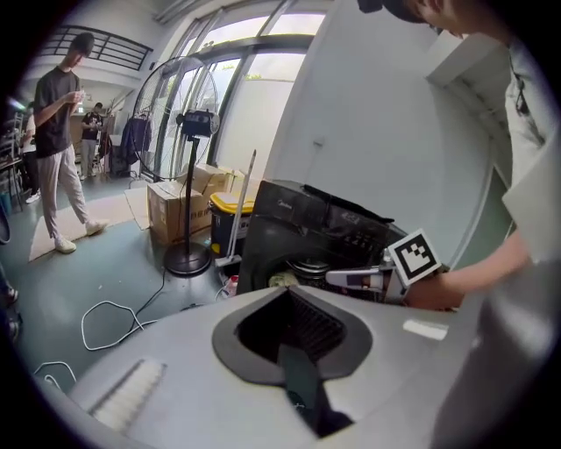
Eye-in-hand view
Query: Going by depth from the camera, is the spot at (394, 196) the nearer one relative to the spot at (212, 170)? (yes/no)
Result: yes
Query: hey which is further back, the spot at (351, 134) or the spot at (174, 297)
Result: the spot at (351, 134)
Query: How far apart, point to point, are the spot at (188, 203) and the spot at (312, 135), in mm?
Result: about 1069 millimetres
